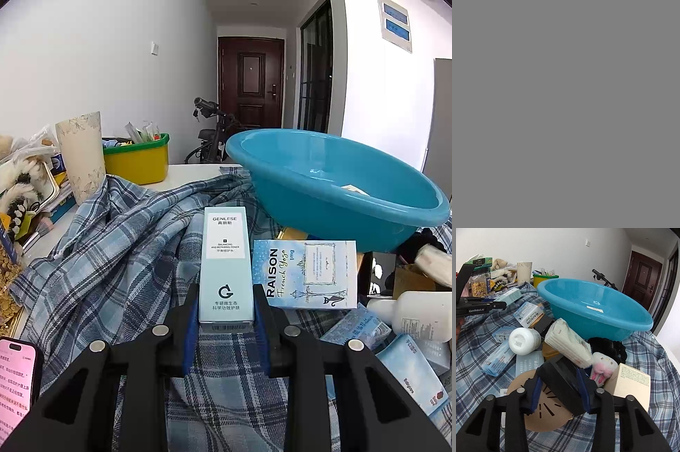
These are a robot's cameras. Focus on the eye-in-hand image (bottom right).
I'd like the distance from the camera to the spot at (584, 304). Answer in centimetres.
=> 41.0 cm.
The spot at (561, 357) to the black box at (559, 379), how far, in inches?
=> My estimate is 1.3 in.
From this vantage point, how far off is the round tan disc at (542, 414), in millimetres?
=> About 88 mm from the camera.
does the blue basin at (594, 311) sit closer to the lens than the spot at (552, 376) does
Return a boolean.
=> False
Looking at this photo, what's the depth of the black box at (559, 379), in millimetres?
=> That's 96 mm.
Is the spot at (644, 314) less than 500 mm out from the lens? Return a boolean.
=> True
